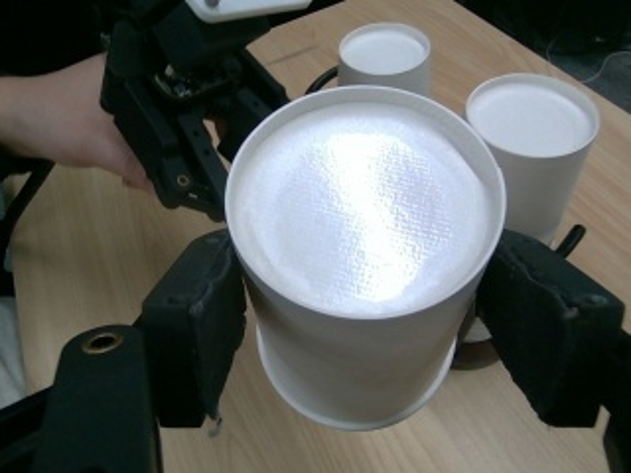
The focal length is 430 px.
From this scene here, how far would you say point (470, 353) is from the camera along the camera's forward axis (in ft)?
0.978

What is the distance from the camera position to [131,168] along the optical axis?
241 mm

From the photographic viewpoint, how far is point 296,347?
0.090 metres

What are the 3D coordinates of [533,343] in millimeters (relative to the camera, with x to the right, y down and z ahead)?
(40, 20, 77)

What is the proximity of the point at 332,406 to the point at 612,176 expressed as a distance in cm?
39.7

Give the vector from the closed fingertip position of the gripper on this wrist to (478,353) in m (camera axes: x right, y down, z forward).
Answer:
(0.103, 0.076, 0.185)

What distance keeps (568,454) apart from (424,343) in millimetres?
259

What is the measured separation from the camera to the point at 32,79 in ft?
0.855

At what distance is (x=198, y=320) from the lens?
68 millimetres

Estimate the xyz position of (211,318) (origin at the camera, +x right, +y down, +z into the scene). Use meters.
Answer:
(-0.017, 0.014, 0.073)

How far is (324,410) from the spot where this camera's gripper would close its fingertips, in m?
0.043

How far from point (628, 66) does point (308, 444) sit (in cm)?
177.8

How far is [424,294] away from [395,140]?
36 millimetres

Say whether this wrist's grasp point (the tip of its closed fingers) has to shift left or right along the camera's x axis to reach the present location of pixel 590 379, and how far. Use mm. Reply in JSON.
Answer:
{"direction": "right", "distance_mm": 34}

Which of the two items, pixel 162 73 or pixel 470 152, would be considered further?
pixel 162 73

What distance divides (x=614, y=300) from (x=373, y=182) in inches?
1.87

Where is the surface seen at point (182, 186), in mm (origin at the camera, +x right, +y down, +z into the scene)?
(-61, -23, 199)

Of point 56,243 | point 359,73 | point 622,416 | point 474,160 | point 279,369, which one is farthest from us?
point 56,243

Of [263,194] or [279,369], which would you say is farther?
[279,369]

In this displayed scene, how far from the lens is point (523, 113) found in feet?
0.689

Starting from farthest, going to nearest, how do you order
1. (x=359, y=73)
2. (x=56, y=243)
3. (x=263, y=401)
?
(x=56, y=243) > (x=263, y=401) > (x=359, y=73)

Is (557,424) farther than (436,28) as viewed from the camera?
No

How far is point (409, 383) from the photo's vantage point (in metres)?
0.099

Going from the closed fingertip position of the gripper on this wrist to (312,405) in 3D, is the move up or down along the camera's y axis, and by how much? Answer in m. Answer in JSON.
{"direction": "down", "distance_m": 0.040}

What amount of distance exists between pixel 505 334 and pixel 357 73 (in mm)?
199

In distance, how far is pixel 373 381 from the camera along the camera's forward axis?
0.093m

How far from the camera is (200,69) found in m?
0.205
